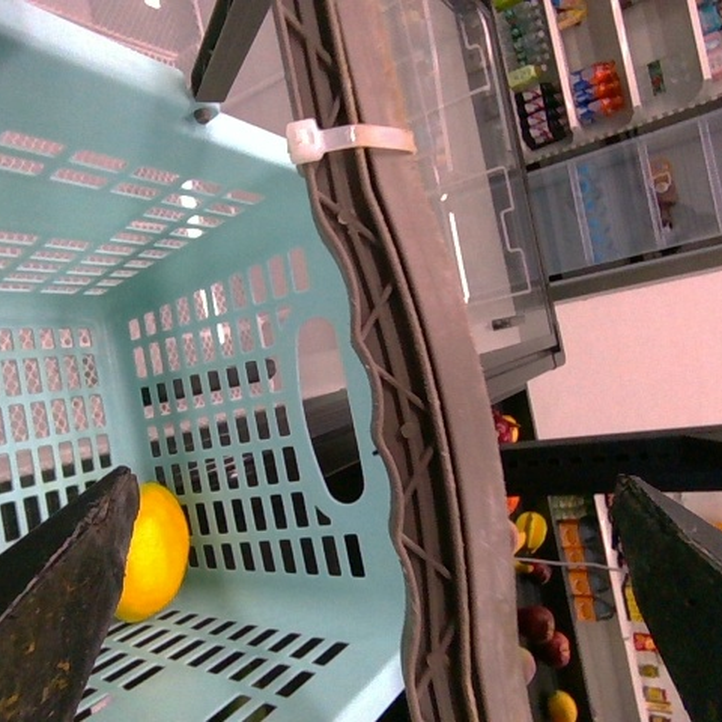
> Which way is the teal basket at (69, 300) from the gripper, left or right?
left
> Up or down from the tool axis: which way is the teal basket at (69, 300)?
down
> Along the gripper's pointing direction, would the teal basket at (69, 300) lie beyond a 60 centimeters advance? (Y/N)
N
